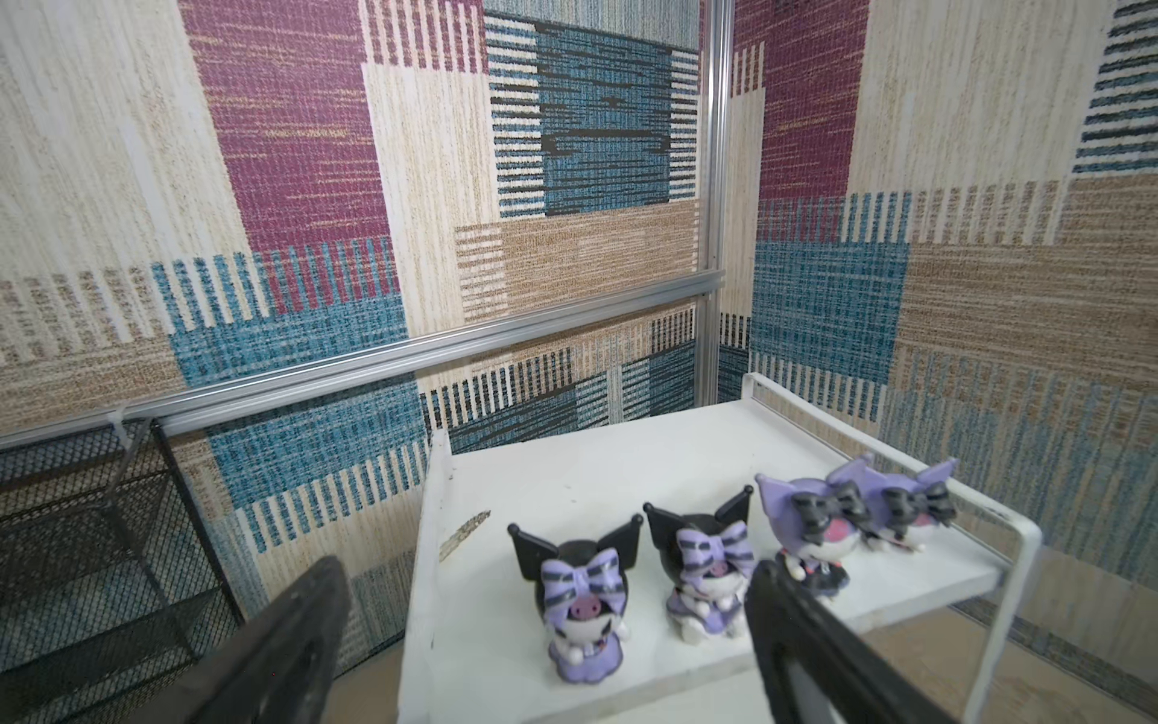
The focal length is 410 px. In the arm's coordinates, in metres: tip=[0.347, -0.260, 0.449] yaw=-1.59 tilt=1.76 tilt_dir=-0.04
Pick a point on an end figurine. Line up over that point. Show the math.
End figurine: pixel (585, 617)
Spot straight below the gripper: below the image
Gap right in the image ≈ 0.008 m
Gap up in the image ≈ 0.042 m
Image right, in the arm's axes = (cos(yaw), sin(yaw)) = (cos(-1.59), sin(-1.59)) = (-0.019, -1.000)
Image up, in the arm's axes = (-sin(yaw), cos(yaw)) = (1.000, -0.019)
Move = gap right * image right + gap up * image up = 0.008 * (-0.019, -1.000) + 0.042 * (1.000, -0.019) = (0.042, -0.009) m
Target = tip + move = (0.347, -0.260) + (0.042, -0.009) = (0.389, -0.269) m
Distance to move = sqrt(0.042^2 + (-0.009)^2) = 0.043 m
Already lined up (within 0.02 m)? 0.043 >= 0.02, so no
